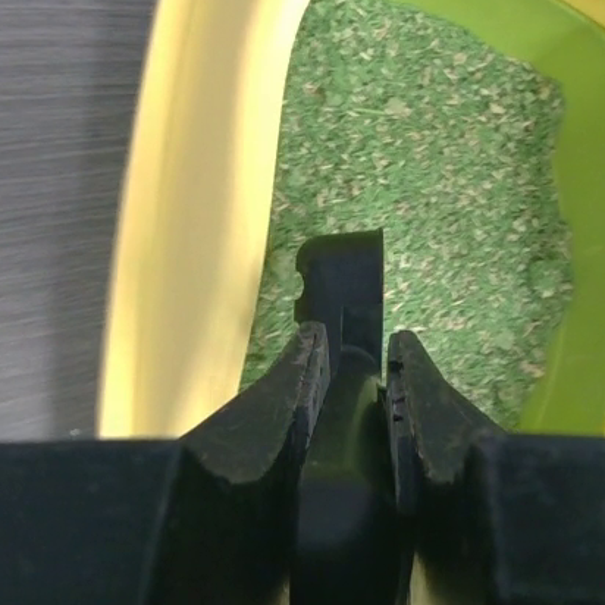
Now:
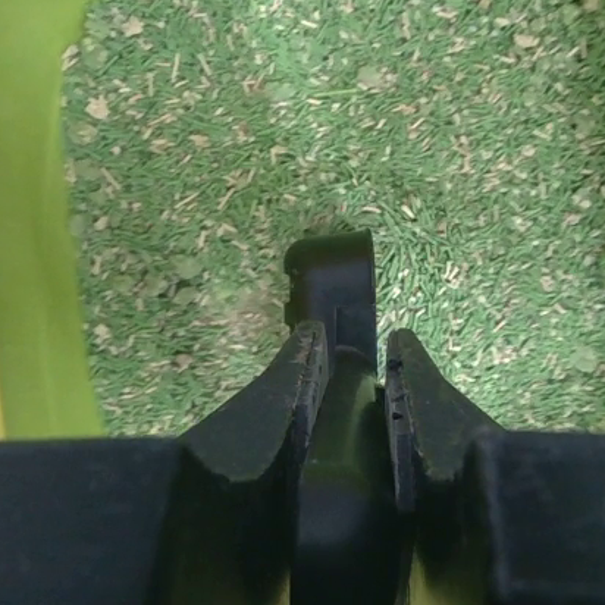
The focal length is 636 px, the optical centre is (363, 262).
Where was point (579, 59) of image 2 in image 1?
[527, 130]
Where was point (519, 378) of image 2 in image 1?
[459, 346]
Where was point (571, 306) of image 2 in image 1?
[508, 297]
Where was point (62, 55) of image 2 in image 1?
hidden
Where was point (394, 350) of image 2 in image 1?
on the gripper
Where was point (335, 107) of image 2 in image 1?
[367, 122]
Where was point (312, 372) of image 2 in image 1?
on the gripper
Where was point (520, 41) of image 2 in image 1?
[492, 108]
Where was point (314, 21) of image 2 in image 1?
[368, 55]
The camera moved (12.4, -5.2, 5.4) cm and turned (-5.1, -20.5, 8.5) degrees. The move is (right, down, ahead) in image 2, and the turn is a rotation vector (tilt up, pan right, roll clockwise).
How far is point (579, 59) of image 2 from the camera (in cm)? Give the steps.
In image 1: (527, 130)
Lens distortion: small
With the camera's turn undone = (527, 130) rotated by (5.1, 20.5, -8.5) degrees = (783, -7)
Disparity in x = 783 - 579 = 204 px
Pixels from centre = 783 - 363 = 420 px
Depth = (focal length × move right - pixels from centre × move ahead) / disparity = (636 × 12.4 - 420 × 5.4) / 204 = (7886.4 - 2268) / 204 = 5618.4 / 204 = 27.5 cm
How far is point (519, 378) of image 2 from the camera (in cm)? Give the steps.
In image 1: (459, 346)
Lens distortion: small
With the camera's turn undone = (459, 346) rotated by (5.1, 20.5, -8.5) degrees = (723, 260)
Disparity in x = 723 - 519 = 204 px
Pixels from centre = 723 - 363 = 360 px
Depth = (focal length × move right - pixels from centre × move ahead) / disparity = (636 × 12.4 - 360 × 5.4) / 204 = (7886.4 - 1944) / 204 = 5942.4 / 204 = 29.1 cm
